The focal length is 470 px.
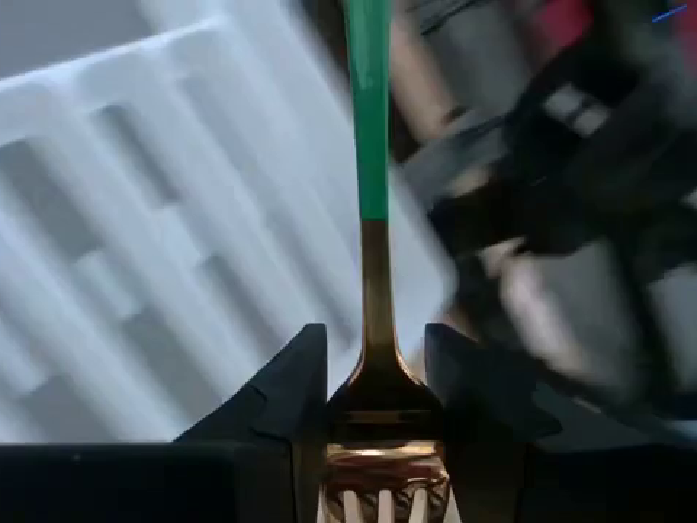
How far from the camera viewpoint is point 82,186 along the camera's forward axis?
0.254 metres

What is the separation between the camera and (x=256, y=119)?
1.154ft

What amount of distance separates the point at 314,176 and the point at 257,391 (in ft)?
1.059

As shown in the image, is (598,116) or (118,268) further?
(118,268)

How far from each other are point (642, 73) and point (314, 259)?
237 mm

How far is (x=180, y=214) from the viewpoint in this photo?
29.6 centimetres

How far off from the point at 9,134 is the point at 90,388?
0.135 metres

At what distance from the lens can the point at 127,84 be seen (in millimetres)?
279

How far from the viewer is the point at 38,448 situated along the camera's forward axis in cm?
3.4

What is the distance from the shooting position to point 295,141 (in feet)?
1.227

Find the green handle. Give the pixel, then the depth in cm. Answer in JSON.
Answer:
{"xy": [368, 118], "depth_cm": 8.3}

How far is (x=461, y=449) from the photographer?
0.248ft

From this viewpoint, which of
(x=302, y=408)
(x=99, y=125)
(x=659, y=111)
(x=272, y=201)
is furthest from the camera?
(x=272, y=201)

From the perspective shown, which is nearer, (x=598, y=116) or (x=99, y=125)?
(x=598, y=116)

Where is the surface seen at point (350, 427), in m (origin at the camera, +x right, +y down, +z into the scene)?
(0.000, 0.030, 0.086)

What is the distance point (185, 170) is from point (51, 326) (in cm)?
12.6

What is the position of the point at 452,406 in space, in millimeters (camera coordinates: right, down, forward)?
(17, 24, 78)

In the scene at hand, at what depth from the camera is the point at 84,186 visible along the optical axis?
10.02 inches
